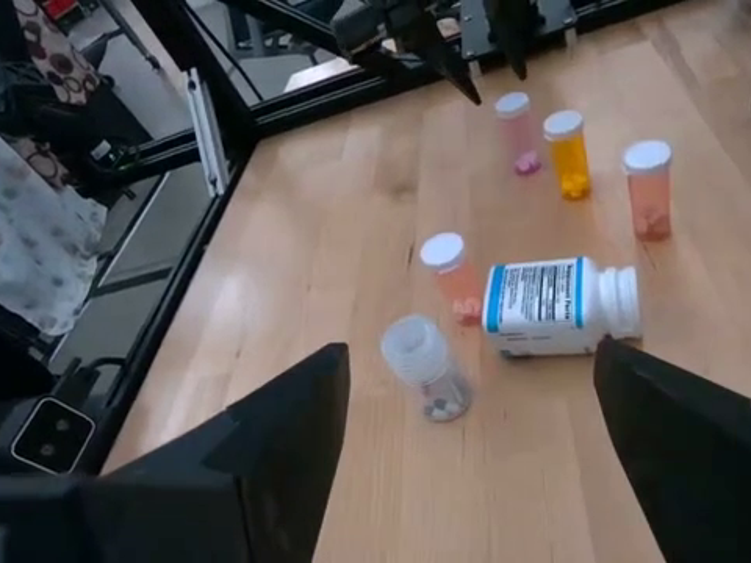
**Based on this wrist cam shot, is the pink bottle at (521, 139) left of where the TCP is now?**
nope

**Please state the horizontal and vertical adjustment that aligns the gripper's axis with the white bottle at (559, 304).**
right by 5.6 cm; down by 5.0 cm

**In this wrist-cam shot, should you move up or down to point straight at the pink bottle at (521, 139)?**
up

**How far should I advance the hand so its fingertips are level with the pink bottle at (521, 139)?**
32.0 cm

